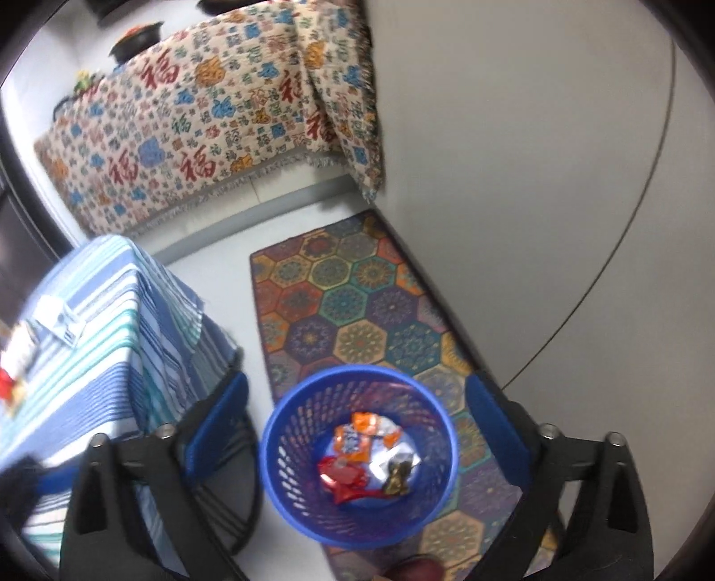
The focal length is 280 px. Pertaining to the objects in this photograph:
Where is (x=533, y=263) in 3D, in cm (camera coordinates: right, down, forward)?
(22.5, -4.2, 29.3)

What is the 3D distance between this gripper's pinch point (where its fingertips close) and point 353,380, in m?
0.276

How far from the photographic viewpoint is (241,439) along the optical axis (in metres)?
0.532

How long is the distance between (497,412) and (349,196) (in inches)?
42.30

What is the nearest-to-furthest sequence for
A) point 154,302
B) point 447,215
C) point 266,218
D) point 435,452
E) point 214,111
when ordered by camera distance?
1. point 154,302
2. point 435,452
3. point 447,215
4. point 214,111
5. point 266,218

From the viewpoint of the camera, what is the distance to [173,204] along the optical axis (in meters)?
0.772

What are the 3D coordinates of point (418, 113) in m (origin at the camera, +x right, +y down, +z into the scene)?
(0.108, -0.310, 0.385)

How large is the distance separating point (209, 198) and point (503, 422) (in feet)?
3.327

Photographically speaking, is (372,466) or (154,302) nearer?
(154,302)

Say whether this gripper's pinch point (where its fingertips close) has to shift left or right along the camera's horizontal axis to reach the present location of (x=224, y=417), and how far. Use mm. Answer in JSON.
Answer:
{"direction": "left", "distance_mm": 48}

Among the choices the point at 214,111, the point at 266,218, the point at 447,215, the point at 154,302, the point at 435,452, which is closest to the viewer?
the point at 154,302

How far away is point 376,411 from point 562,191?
0.464 m

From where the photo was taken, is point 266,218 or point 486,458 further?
point 266,218

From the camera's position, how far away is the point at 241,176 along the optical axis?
820mm

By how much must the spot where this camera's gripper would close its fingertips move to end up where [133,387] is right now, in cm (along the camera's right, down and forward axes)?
(-20.0, 4.5, 5.0)

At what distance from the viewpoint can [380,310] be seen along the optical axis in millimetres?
725

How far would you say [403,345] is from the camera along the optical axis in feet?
2.157

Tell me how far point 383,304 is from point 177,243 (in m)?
0.827

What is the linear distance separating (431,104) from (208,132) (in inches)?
26.68

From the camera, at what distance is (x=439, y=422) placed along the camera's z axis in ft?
1.087

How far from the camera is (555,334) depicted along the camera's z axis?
289mm

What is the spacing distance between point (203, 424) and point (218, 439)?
0.011 m

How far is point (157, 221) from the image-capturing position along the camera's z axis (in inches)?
30.98

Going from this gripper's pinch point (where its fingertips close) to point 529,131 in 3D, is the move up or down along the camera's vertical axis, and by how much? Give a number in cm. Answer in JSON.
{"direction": "up", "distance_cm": 20.9}

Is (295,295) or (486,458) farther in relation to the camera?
(295,295)

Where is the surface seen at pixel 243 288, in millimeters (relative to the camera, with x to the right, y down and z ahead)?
(-359, -27, 840)

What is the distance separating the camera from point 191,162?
27.39 inches
